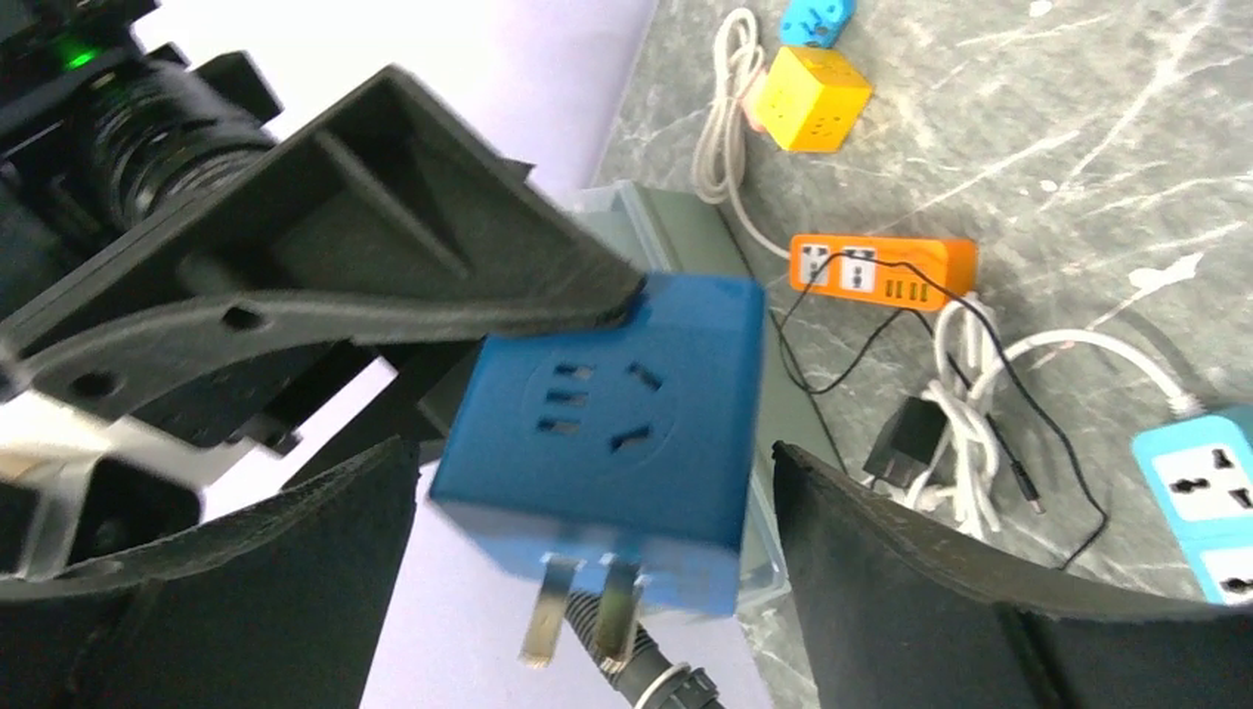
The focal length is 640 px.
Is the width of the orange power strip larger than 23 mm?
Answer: Yep
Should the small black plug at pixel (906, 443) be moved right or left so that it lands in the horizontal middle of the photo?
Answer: Left
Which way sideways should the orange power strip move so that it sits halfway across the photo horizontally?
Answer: Left
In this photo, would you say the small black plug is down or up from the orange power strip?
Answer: Down
